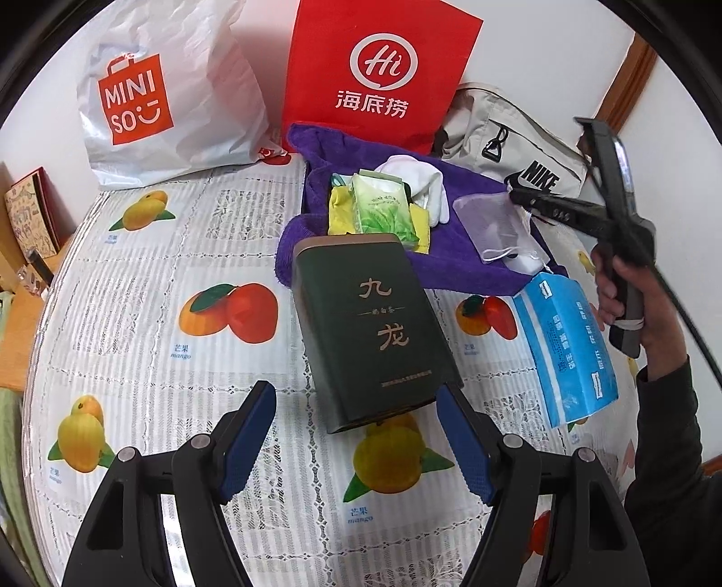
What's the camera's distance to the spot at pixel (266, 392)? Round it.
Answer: roughly 10 cm
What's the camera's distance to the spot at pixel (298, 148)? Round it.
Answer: roughly 27 cm
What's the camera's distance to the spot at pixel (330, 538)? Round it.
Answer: roughly 14 cm
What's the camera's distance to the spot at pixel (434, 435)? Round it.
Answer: roughly 19 cm
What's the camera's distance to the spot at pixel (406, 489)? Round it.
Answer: roughly 17 cm
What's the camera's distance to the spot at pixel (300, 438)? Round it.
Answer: roughly 17 cm
